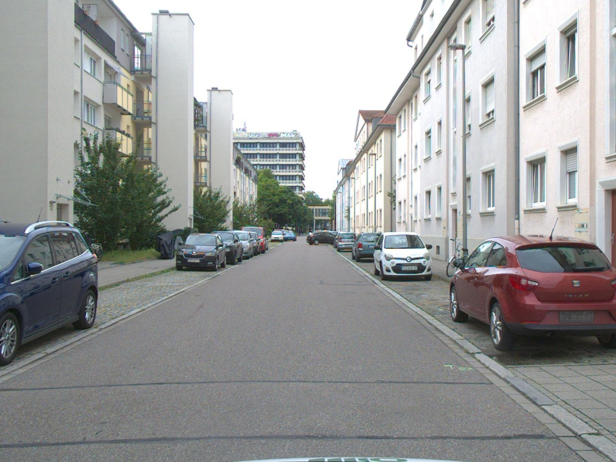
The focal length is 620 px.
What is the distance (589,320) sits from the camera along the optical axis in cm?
697

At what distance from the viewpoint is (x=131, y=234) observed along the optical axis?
3592 cm

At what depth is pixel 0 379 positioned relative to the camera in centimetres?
683

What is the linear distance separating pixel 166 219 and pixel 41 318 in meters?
37.1

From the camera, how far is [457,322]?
1015cm

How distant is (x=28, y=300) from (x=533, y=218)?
1480 centimetres

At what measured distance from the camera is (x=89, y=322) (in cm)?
1028

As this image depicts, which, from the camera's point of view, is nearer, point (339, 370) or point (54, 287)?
point (339, 370)

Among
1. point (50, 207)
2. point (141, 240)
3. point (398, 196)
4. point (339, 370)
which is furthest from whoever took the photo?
point (398, 196)

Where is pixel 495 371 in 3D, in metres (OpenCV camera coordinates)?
(2.04, 1.45, 6.70)

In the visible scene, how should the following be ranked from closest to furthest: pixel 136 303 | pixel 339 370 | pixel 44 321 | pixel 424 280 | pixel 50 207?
pixel 339 370
pixel 44 321
pixel 136 303
pixel 424 280
pixel 50 207

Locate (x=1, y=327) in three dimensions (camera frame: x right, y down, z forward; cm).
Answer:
(-359, 107, 738)

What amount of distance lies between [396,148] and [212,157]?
90.4ft

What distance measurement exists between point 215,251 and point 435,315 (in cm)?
1561

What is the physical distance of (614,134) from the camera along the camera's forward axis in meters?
14.0

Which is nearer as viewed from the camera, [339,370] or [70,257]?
[339,370]

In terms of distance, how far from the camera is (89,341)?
29.9 feet

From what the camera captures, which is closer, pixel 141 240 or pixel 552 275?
pixel 552 275

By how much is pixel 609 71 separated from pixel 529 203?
5747mm

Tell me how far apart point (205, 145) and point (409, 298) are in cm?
6613

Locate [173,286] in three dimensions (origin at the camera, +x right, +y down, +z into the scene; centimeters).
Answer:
(-387, 153, 1809)

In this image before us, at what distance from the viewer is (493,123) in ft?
69.7

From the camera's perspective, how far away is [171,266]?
2649 cm
